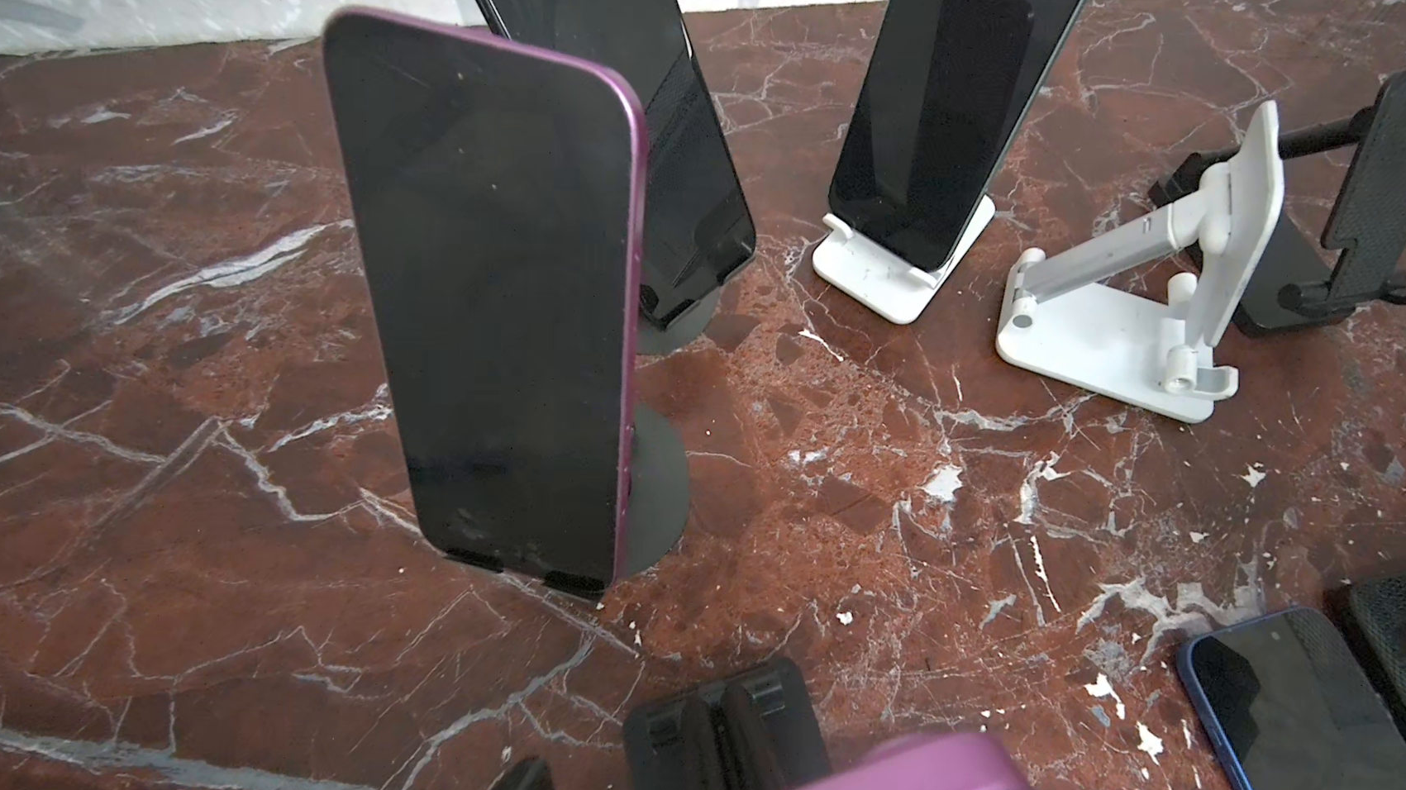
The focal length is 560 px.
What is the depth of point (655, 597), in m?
0.232
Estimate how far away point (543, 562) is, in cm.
19.0
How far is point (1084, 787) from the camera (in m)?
0.213
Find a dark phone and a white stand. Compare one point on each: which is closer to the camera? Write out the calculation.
Dark phone: pixel (972, 35), depth ≈ 22.1 cm
White stand: pixel (1104, 339), depth ≈ 29.1 cm
Depths: 22.1 < 29.1
Closer: dark phone
